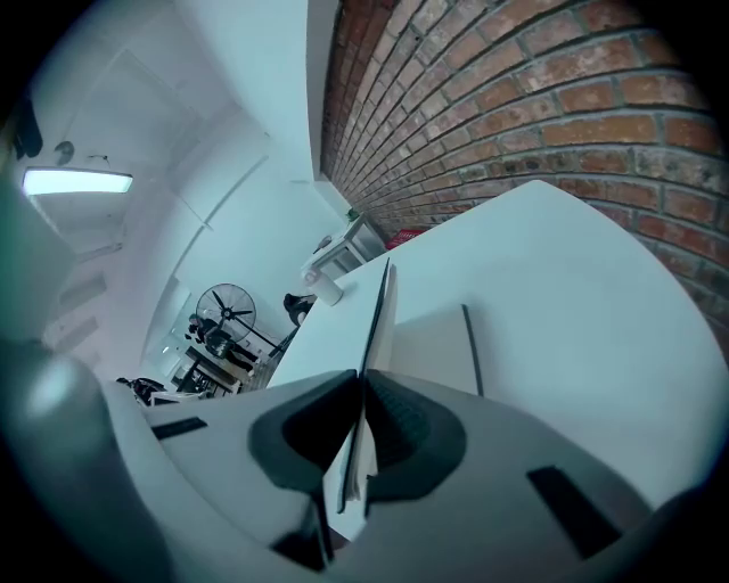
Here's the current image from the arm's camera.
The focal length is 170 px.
Operator: Kindly provide the distance between the spot at (x=301, y=214) and the spot at (x=269, y=359). (in m)
Robot: About 2.46m
Operator: Distance from camera: which is greater, the spot at (x=484, y=318) or the spot at (x=301, y=214)?
Robot: The spot at (x=301, y=214)
Operator: At what distance from the camera does the spot at (x=285, y=166) appear? (in m)
Robot: About 1.84m
Operator: am i right that the spot at (x=480, y=387) is further from camera than the spot at (x=228, y=158)
Robot: No
